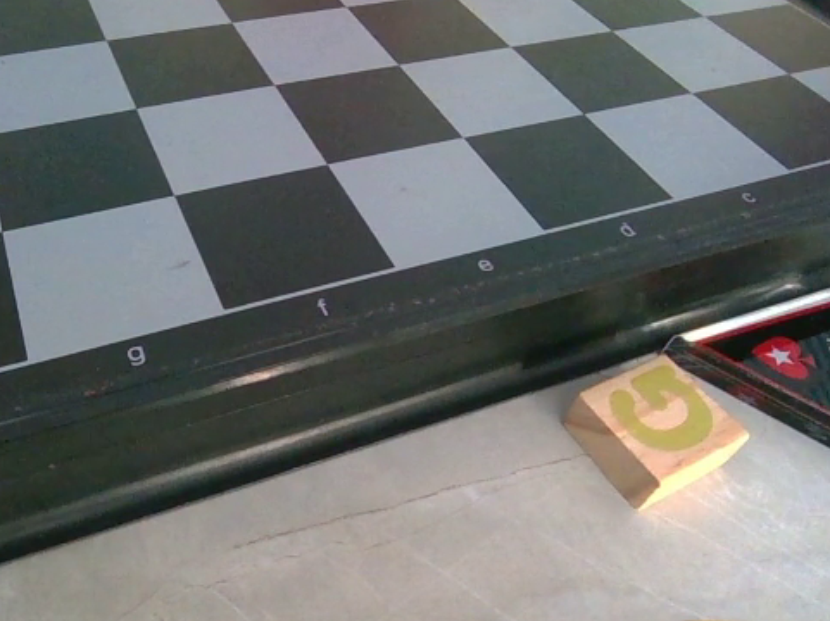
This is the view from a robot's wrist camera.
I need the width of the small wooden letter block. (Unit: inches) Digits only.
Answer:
1.3
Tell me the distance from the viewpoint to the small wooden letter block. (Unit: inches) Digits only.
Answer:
6.4
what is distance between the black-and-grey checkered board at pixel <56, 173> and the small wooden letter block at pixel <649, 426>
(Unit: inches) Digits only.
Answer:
6.2
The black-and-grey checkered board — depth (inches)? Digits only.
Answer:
6.5
